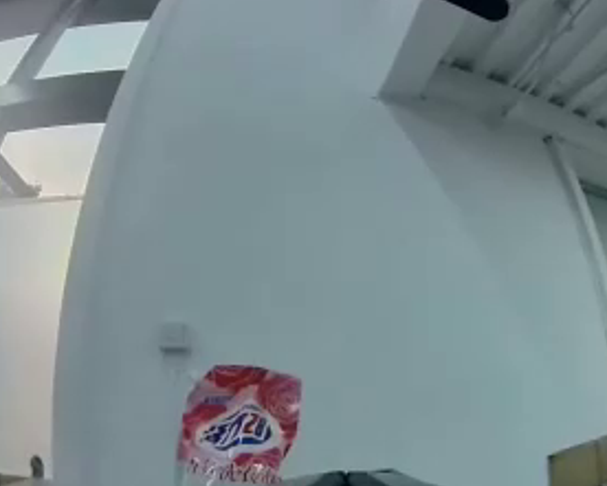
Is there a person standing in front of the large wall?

No, there is no person.

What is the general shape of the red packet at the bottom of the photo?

The red packet is roughly rectangular.

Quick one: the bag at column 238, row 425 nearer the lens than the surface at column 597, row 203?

Yes.

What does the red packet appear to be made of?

Thin, flexible plastic

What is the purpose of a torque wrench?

A torque wrench is used to tighten a fastener to a specified torque.

